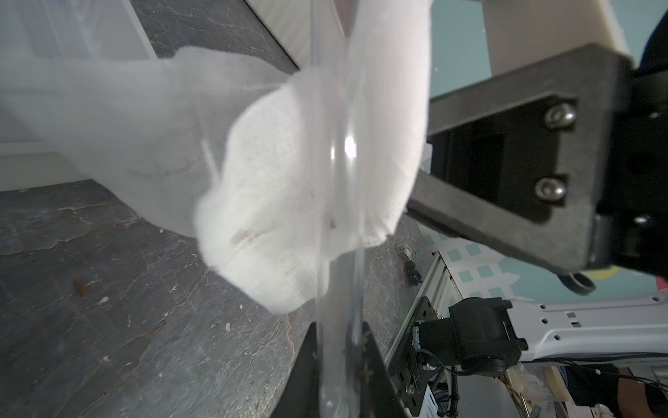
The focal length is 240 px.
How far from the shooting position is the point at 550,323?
1.009 feet

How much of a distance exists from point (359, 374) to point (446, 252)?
66.6 cm

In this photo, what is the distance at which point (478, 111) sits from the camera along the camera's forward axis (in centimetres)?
7.1

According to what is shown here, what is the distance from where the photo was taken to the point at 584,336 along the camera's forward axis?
291 millimetres

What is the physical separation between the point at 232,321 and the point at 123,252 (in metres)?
0.10

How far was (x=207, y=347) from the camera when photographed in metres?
0.19

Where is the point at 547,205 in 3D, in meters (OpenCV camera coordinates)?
(0.070, -0.001, 0.076)

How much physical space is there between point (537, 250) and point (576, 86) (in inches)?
1.90

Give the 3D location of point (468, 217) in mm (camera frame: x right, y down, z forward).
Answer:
(43, 3, 75)

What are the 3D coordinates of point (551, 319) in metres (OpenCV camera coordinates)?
(0.287, 0.136, 0.310)

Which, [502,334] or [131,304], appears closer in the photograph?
[131,304]

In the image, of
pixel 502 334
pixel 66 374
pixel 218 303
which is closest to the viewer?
pixel 66 374

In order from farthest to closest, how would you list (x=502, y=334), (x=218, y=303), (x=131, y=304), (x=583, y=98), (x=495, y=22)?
(x=502, y=334)
(x=218, y=303)
(x=131, y=304)
(x=495, y=22)
(x=583, y=98)

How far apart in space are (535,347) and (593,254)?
32.4cm

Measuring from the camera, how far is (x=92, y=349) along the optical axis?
15.1cm

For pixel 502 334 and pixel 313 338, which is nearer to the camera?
pixel 313 338

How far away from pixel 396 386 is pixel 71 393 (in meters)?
0.33

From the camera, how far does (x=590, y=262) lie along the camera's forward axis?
0.07 meters

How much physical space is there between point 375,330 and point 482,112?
0.34 m

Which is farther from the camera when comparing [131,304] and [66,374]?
[131,304]

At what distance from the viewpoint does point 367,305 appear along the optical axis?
357mm

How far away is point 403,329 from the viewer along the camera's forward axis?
401 mm

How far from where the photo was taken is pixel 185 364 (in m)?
0.18
